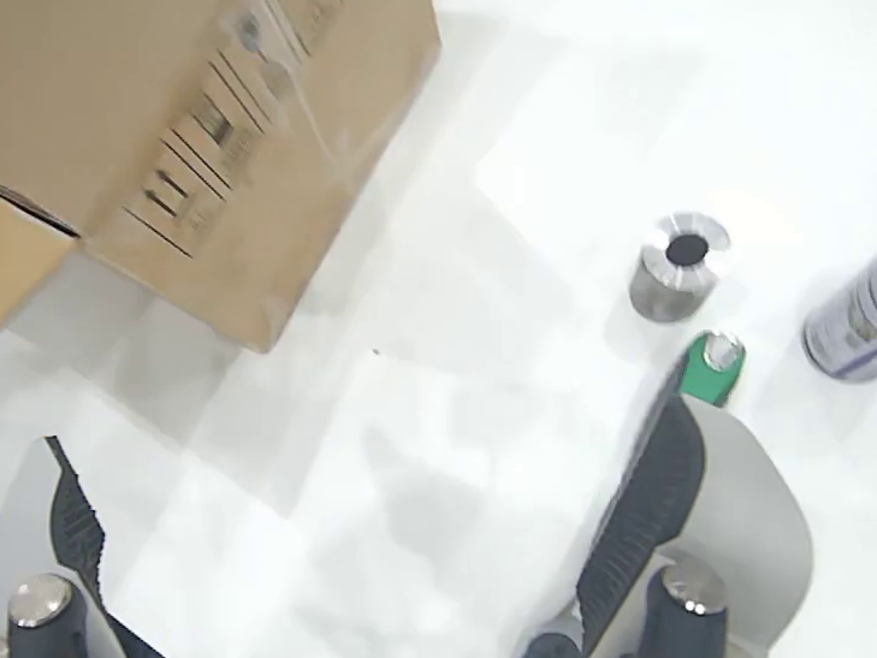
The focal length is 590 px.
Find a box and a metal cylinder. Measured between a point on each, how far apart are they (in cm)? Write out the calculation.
Box: at (117, 5), depth ~ 17.8 cm
Metal cylinder: at (679, 265), depth ~ 26.6 cm
Gap across the image ~ 23.3 cm
Depth gap = 26.6 - 17.8 = 8.8 cm
Total distance = sqrt(gap across the image**2 + depth gap**2) = sqrt(23.3**2 + 8.8**2) = 24.9 cm
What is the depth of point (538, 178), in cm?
34.9
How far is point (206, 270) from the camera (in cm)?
29.4
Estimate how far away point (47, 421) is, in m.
0.426
